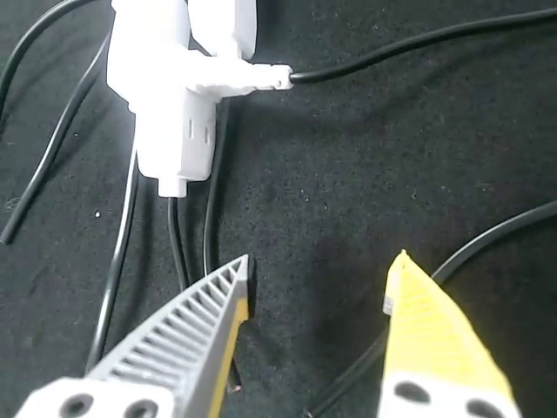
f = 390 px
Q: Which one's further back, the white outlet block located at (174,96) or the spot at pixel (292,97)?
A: the spot at pixel (292,97)
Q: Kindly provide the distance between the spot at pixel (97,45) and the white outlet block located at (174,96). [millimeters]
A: 89 millimeters
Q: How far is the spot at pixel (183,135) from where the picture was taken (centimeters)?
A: 14.6 centimeters
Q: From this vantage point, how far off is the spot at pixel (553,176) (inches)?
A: 5.4 inches
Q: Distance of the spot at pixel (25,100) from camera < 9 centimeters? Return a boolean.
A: false
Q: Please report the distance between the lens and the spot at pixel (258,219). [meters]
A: 0.160 meters
